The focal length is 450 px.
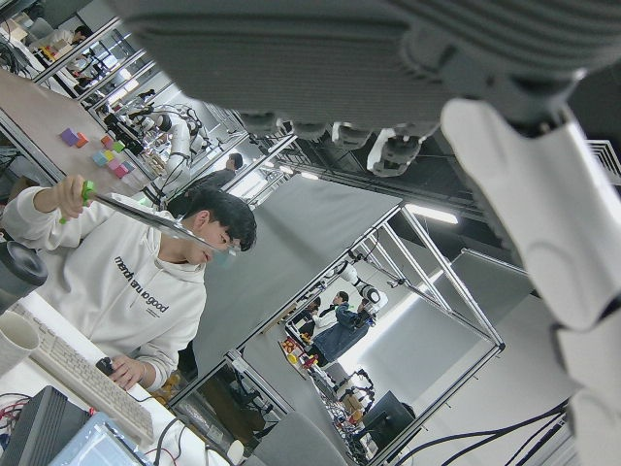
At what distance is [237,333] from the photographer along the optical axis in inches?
94.14

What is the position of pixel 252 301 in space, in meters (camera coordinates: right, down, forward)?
(-0.345, 0.405, 2.591)

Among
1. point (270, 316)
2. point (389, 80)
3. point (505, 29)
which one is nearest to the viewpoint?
point (505, 29)

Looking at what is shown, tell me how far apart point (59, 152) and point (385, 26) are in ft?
7.929

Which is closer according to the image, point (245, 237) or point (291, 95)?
point (291, 95)

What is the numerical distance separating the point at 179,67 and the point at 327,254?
2405 mm

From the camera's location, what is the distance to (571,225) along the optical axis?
7.8 centimetres

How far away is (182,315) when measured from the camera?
146.8 centimetres

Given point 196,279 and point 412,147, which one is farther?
point 196,279

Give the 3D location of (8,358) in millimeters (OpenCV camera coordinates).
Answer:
(-471, 197, 691)

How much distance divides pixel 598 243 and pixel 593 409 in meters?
0.049

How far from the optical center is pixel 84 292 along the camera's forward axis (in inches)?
51.40

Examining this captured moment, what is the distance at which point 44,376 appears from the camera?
84.9cm

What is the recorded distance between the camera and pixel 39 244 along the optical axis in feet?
4.068

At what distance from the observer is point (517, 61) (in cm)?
6.8

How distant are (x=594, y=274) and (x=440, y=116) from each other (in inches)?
1.80

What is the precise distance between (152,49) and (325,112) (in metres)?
0.039

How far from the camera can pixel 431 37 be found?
0.252 feet

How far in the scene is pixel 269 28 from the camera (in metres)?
0.080

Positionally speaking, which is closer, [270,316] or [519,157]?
[519,157]

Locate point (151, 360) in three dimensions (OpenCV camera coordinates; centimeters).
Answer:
(-48.9, 39.4, 136.6)

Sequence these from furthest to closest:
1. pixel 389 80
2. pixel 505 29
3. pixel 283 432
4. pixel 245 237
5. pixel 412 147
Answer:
pixel 283 432, pixel 245 237, pixel 412 147, pixel 389 80, pixel 505 29
